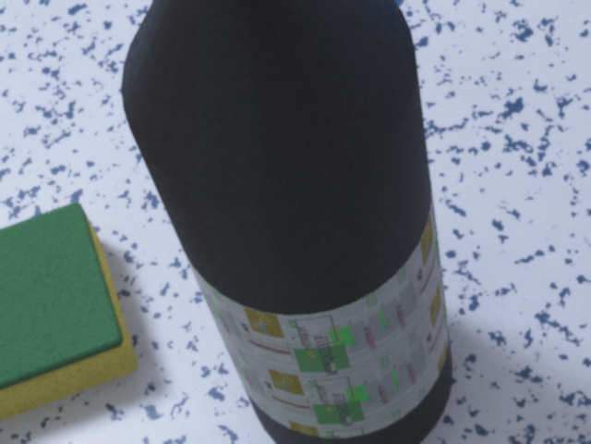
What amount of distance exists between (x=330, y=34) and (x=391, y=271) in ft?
0.357

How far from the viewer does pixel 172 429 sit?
2.128 feet

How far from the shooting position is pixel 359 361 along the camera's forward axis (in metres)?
0.533

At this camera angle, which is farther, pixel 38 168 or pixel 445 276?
pixel 38 168

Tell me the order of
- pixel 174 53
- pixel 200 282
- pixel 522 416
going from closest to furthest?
pixel 174 53, pixel 200 282, pixel 522 416

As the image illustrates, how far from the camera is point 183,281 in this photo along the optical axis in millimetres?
682

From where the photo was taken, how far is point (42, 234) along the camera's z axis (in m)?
0.663

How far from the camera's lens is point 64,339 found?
0.637 metres

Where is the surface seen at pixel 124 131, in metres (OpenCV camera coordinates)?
(-0.082, -0.043, 0.725)

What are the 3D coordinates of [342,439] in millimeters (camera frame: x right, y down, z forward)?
(18, 86, 596)

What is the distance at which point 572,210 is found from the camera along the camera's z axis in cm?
67.2

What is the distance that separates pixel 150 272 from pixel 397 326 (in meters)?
0.189

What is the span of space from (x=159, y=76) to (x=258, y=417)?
0.824 feet

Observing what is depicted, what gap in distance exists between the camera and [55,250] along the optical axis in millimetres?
659

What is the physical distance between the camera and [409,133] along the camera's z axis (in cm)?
44.7

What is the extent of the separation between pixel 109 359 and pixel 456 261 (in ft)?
0.517

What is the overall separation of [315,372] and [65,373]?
14.9 cm

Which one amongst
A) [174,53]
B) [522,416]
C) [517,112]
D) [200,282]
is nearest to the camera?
[174,53]

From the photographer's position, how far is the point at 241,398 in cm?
65.1

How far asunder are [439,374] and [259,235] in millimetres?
178

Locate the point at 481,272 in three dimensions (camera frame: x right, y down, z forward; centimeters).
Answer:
(8.2, 2.2, 66.4)
